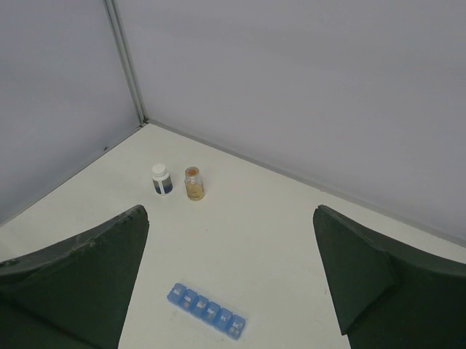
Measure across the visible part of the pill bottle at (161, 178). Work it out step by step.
True span ≈ 8.8 cm
Edges: (157, 164), (166, 193)
Apparent span = √((166 − 157)² + (193 − 164)²) = 30 px
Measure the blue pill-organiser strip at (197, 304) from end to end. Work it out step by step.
True span ≈ 17.1 cm
Edges: (171, 289), (242, 330)
Apparent span = √((242 − 171)² + (330 − 289)²) = 82 px
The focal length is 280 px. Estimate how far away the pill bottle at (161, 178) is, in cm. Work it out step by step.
Distance = focal length × true span / apparent span = 280 × 8.8 / 30 = 82.1 cm
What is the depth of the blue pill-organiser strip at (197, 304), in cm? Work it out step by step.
Distance = focal length × true span / apparent span = 280 × 17.1 / 82 = 58.4 cm
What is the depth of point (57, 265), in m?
0.075
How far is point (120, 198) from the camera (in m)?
0.824
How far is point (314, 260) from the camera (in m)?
0.671
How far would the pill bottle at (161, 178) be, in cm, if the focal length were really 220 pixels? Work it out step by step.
Distance = focal length × true span / apparent span = 220 × 8.8 / 30 = 64.5 cm
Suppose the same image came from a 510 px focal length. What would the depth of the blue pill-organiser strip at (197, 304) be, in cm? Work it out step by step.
Distance = focal length × true span / apparent span = 510 × 17.1 / 82 = 106.4 cm
